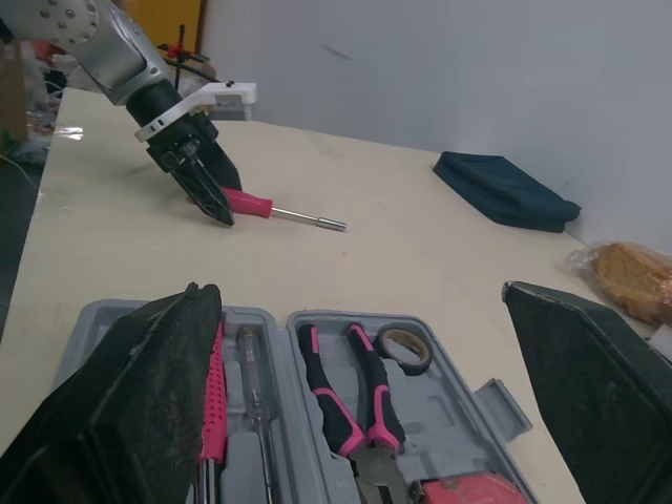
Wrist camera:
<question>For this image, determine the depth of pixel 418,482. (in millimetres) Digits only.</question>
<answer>220</answer>
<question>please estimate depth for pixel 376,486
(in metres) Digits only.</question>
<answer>0.211</answer>
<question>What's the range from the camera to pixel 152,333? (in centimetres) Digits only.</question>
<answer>6.7</answer>
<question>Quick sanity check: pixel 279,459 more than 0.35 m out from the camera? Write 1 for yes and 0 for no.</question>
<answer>0</answer>
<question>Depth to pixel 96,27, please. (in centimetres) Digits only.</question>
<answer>32.8</answer>
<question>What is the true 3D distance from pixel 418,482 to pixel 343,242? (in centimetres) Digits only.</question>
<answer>27.3</answer>
